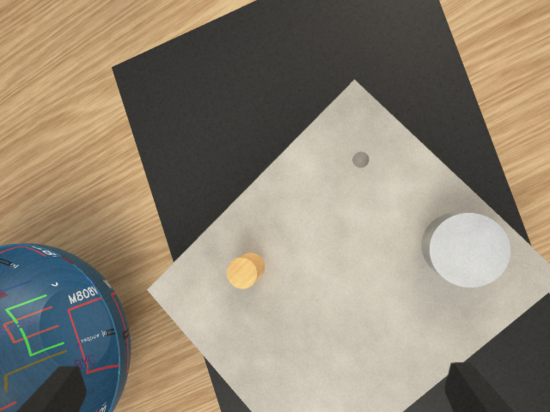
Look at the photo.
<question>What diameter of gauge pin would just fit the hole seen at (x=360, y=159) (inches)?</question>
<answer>0.4 inches</answer>
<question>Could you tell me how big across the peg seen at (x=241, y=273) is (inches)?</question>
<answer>0.8 inches</answer>
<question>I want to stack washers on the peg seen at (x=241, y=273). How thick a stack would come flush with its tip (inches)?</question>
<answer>0.9 inches</answer>
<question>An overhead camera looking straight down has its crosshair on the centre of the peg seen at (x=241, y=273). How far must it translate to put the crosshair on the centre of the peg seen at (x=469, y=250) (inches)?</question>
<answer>5.3 inches</answer>
